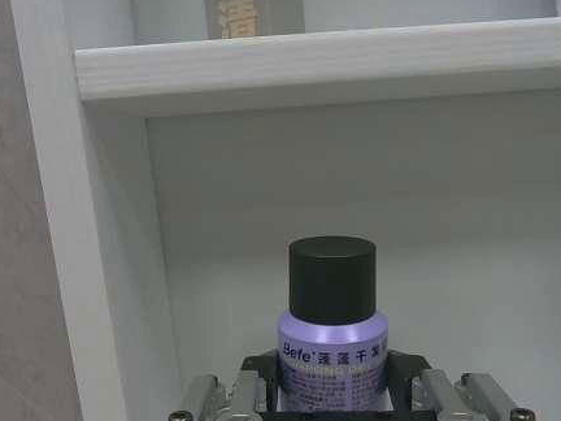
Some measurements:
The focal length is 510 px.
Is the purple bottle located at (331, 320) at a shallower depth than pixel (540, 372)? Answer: Yes
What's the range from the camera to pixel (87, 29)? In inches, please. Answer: Pixel (87, 29) has a depth from the camera of 7.9 in.
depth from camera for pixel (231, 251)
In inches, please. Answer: The depth of pixel (231, 251) is 11.2 in.
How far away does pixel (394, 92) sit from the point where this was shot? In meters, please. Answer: The camera sees pixel (394, 92) at a depth of 0.234 m.
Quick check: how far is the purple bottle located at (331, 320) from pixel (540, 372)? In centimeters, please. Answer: The actual distance between the purple bottle located at (331, 320) and pixel (540, 372) is close to 17.7 cm.
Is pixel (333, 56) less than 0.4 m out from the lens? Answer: Yes
